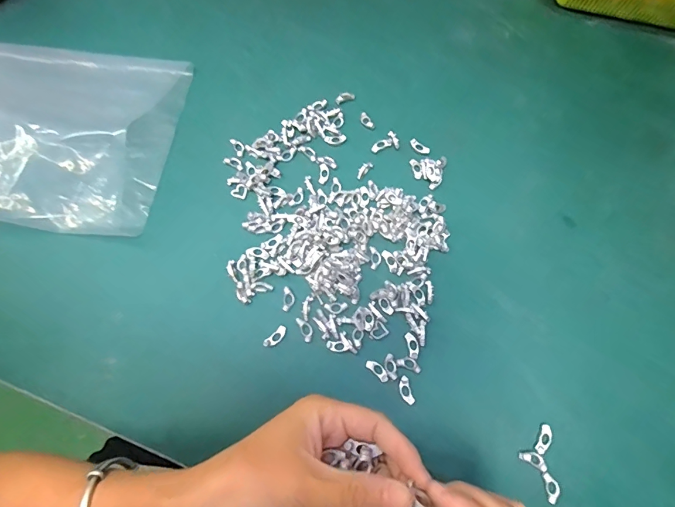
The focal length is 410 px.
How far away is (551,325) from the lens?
0.345 metres

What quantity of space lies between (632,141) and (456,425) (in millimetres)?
318

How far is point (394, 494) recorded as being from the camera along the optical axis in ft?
0.667

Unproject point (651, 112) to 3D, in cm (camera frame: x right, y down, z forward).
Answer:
(31.3, -14.0, 40.3)

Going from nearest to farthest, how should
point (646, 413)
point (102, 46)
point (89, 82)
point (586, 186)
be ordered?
point (646, 413) < point (586, 186) < point (89, 82) < point (102, 46)

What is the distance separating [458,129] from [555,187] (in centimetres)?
10.7

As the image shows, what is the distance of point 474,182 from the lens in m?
0.393

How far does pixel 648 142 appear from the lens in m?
0.392

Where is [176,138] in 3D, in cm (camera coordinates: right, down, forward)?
(-16.2, -11.6, 41.4)

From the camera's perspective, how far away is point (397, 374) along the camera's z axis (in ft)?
1.107

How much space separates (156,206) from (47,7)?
1.042ft

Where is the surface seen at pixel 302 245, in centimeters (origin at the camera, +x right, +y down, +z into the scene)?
(-3.1, -0.7, 36.6)

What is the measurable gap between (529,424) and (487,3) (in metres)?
0.437

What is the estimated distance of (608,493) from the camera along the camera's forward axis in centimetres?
31.0

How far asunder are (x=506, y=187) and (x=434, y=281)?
121mm

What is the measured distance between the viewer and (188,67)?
0.428 meters

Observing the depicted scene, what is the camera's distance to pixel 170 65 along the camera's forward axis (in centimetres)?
43.2

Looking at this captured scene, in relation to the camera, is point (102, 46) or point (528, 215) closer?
point (528, 215)

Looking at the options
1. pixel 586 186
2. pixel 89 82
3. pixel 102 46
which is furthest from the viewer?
pixel 102 46

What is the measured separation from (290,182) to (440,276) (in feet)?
0.543

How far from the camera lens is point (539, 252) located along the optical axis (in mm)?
370

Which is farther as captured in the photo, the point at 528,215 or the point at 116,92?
the point at 116,92

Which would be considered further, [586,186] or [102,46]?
[102,46]
